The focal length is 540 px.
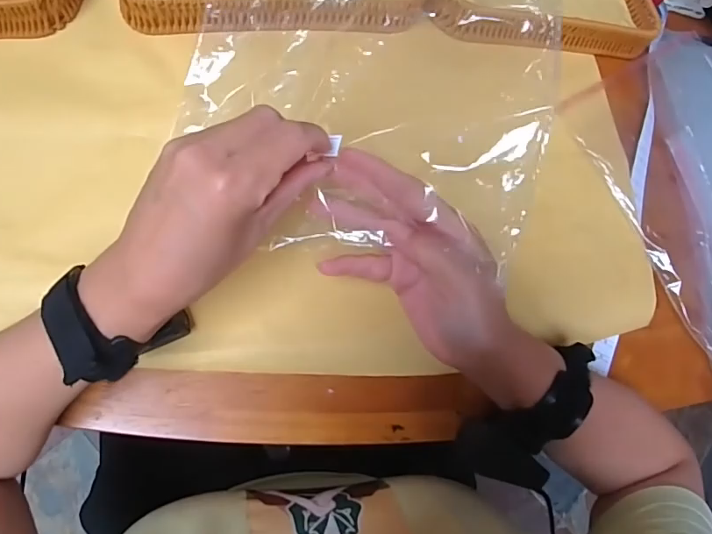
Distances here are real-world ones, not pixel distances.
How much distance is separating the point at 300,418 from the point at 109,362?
0.443ft

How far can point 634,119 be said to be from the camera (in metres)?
0.43

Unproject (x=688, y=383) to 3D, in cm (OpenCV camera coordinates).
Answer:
(27.9, 10.1, 37.7)

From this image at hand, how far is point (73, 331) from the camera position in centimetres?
22.4

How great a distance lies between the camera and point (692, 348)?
0.39 metres

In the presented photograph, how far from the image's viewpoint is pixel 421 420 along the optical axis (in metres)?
0.34

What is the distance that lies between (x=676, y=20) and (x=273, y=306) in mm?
536

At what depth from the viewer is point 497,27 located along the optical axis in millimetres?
393

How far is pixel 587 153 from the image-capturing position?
407 mm

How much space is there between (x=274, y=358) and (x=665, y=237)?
333 mm

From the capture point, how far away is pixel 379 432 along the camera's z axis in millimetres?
335

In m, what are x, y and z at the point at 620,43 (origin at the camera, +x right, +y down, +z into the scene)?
(0.254, -0.195, 0.424)

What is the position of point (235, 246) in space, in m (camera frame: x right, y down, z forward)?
(-0.054, -0.009, 0.236)

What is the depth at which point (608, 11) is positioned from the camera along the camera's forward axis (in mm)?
441

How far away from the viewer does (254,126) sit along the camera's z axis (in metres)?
0.23
